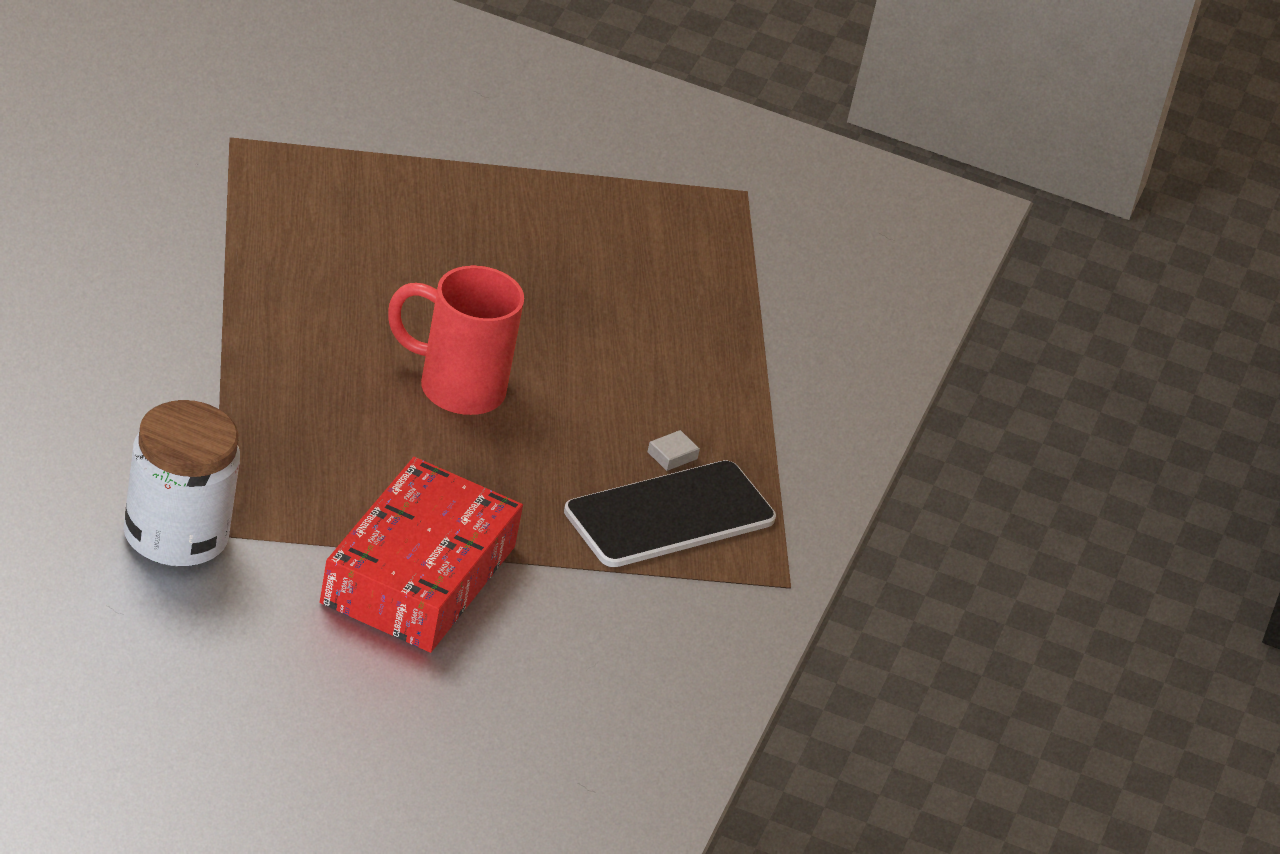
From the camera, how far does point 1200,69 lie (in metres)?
5.545

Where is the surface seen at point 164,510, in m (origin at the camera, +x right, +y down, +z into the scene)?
(-0.343, 0.060, 3.161)

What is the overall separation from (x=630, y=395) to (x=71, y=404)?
0.439 metres

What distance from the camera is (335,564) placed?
10.395 ft

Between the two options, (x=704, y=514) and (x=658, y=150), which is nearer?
(x=704, y=514)

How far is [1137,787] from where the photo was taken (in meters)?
4.516

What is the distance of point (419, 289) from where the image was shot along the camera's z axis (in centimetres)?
336.6

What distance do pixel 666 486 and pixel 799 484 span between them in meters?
0.112

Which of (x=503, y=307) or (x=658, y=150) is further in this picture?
(x=658, y=150)

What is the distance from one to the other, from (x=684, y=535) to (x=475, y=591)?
0.594 ft

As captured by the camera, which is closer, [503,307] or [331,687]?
[331,687]

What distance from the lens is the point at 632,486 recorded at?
131.61 inches

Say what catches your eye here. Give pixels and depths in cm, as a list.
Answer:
- block (673, 450): 337.7 cm
- jar (182, 483): 314.4 cm

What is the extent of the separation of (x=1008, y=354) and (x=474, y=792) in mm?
2056

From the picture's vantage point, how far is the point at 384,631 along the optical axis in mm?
3184

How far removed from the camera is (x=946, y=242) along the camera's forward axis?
12.016 ft

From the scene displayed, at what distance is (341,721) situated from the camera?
3.110 metres

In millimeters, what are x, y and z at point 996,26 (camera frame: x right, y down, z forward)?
(421, -473, 5171)
